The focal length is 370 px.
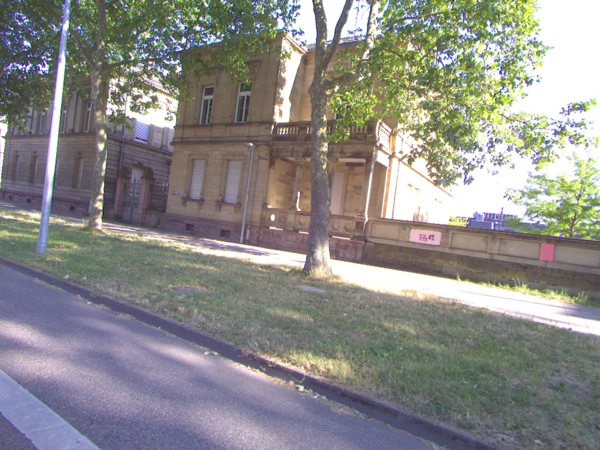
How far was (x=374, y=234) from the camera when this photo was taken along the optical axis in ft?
47.1

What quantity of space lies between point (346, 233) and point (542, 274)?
6.83m

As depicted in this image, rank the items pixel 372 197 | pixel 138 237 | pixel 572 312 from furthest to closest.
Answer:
pixel 372 197
pixel 138 237
pixel 572 312

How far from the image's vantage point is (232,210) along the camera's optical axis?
18.2 metres

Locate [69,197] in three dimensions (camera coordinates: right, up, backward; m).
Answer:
(-16.35, 1.90, -27.04)

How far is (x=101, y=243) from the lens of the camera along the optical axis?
11.4 meters

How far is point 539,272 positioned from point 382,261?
5122 mm

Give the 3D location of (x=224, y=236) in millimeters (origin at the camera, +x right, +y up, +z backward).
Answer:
(-3722, -578, -18541)

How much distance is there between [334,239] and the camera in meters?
14.9

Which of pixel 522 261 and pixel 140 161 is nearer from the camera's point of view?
pixel 522 261

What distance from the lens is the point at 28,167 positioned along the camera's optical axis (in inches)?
1219

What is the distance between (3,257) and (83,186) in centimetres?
2012

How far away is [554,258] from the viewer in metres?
11.1

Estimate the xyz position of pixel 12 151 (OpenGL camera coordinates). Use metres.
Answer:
(-24.70, 6.07, -32.94)

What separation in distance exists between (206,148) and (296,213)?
6.66 m

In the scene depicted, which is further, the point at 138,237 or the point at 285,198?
the point at 285,198

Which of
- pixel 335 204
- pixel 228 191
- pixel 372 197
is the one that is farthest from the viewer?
pixel 228 191

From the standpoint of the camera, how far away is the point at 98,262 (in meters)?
8.20

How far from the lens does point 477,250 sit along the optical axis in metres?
12.3

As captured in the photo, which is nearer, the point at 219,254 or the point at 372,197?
the point at 219,254

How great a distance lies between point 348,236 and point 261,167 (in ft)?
17.9

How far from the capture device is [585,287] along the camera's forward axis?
34.5ft

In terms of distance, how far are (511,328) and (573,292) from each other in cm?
643
